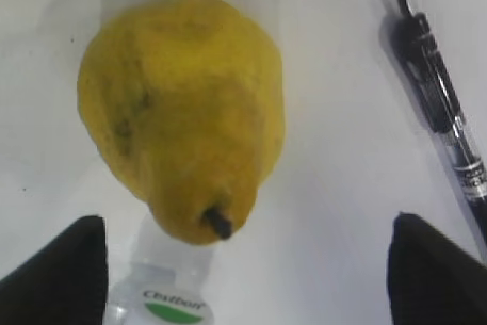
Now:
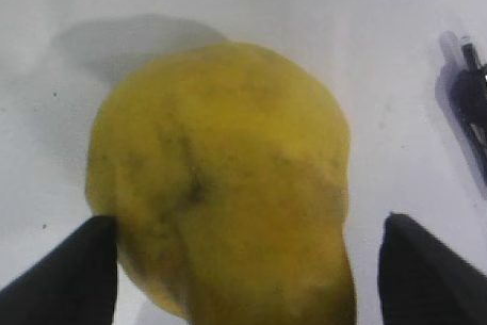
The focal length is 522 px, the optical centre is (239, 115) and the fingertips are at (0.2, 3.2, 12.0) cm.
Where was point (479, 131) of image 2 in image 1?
[414, 68]
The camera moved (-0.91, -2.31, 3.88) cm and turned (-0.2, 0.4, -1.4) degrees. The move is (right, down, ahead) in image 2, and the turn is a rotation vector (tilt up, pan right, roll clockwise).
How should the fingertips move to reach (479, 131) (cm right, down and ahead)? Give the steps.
In image 1: (414, 68)
Lens distortion: small
With the camera's turn undone = (414, 68) rotated by (0.2, -0.4, 1.4) degrees = (411, 71)
Parallax in x = 411 - 479 = -68 px
Pixels from centre = 411 - 239 = 172 px
Depth = (focal length · move right - pixels from centre · move ahead) / parallax = (522 · (-0.91) - 172 · 3.88) / (-68) = (-475.02 - 667.36) / (-68) = -1142.38 / (-68) = 16.8 cm
Right of the camera = (x - centre x) · depth / focal length = (479 - 239) · 16.8 / 522 = 7.7 cm
Down from the camera = (y - centre y) · depth / focal length = (131 - 115) · 16.8 / 522 = 0.5 cm
From the fingertips = (right, down, depth) - fingertips = (7.7, 0.5, 16.8) - (0.2, 3.2, 12.0) = (7.5, -2.7, 4.8) cm
Would closing now pinch that exact spot? no
